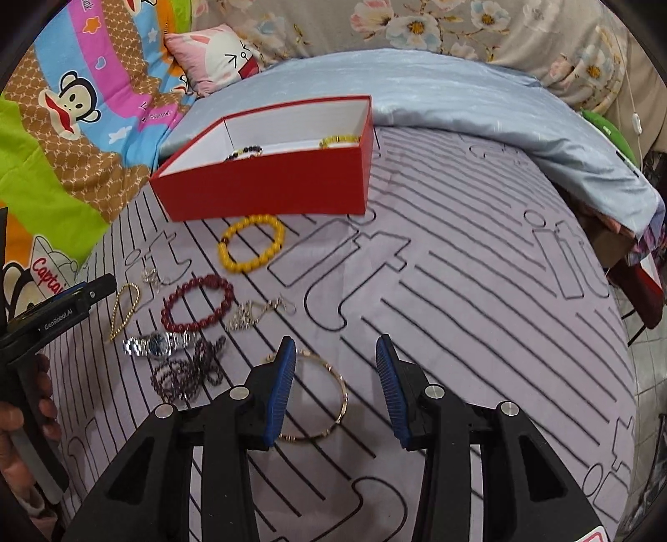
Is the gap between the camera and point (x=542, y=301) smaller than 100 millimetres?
Nope

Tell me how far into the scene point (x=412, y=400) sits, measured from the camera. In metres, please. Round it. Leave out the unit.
0.08

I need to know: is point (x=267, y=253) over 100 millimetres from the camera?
Yep

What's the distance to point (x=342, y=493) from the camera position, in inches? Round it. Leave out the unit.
4

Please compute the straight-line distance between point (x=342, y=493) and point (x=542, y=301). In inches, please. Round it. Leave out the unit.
7

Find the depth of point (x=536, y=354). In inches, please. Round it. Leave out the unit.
5

